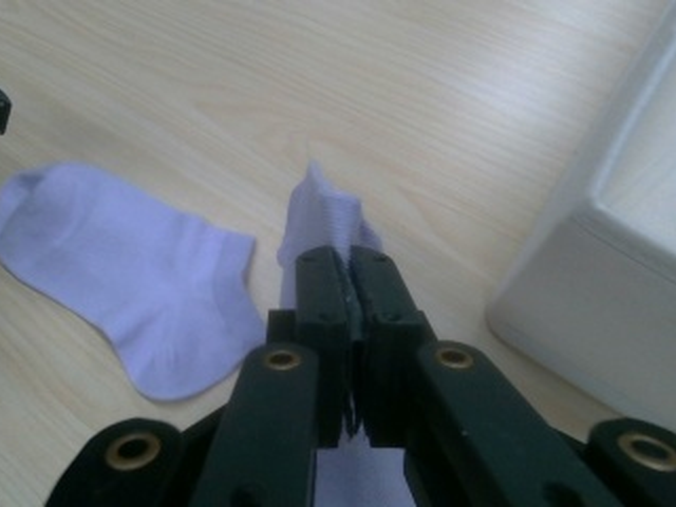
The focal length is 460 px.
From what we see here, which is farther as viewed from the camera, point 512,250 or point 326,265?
point 512,250

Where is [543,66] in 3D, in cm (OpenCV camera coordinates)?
(14.7, -13.5, 34.3)

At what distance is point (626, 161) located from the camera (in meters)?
0.300

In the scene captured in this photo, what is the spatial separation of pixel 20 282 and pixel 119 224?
0.206 ft

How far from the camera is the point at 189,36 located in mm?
349

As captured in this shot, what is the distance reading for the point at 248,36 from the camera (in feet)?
1.152

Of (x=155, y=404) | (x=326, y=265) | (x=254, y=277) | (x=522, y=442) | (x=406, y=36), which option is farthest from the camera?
(x=406, y=36)

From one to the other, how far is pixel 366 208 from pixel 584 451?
0.223 meters

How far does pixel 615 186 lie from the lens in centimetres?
29.0

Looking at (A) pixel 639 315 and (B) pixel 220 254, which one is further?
(B) pixel 220 254

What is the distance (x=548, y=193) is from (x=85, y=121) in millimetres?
307

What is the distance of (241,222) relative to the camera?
269 millimetres

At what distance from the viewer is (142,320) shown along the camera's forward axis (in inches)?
9.28

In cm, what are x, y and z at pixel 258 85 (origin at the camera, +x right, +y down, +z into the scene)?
(-5.7, -12.1, 32.6)

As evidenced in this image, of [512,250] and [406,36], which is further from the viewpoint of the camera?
[406,36]

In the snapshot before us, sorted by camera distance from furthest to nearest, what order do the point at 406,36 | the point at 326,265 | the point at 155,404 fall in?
the point at 406,36 > the point at 155,404 > the point at 326,265

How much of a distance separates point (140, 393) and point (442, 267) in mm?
172

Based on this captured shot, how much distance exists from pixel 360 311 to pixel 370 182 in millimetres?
208

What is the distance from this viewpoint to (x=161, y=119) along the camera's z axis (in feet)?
1.007

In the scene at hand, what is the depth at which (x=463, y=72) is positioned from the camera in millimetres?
338

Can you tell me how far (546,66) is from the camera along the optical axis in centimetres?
34.4

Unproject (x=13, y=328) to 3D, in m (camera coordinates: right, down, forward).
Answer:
(-0.174, 0.041, 0.231)

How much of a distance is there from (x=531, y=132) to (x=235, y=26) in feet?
0.768
